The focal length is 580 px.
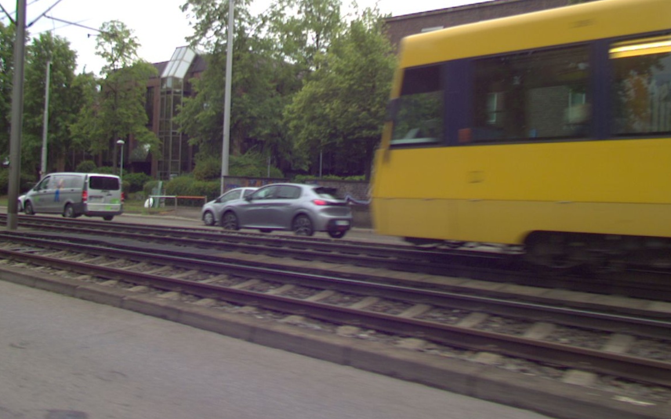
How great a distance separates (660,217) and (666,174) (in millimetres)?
462

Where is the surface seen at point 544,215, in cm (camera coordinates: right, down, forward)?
(257, 6, 763)

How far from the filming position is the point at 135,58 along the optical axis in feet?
128

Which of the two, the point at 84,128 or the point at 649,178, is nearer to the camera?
the point at 649,178

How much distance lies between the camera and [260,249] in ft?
43.1

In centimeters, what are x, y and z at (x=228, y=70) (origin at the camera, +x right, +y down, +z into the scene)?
(-669, -832, 3481)

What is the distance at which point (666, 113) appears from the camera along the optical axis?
6935 mm

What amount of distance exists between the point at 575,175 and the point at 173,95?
40809 millimetres

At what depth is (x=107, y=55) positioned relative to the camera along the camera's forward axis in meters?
41.4

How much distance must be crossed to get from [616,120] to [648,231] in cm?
126

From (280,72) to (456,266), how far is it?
3263 centimetres

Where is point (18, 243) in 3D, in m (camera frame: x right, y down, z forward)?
(-7.32, 0.80, 12.66)

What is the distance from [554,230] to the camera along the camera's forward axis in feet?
24.8

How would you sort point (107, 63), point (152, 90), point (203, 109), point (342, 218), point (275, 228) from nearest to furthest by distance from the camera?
point (342, 218)
point (275, 228)
point (203, 109)
point (107, 63)
point (152, 90)

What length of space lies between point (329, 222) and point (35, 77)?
1531 inches

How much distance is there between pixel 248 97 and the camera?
3529 cm

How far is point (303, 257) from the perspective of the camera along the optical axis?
10.5 metres

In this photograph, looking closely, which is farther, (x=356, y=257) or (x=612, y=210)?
(x=356, y=257)

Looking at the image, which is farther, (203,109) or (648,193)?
(203,109)

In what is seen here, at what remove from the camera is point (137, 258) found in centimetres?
1111

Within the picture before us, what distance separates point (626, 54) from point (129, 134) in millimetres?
37526

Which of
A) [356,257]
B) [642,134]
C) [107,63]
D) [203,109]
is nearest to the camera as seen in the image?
[642,134]

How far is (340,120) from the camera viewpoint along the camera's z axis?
22.7m
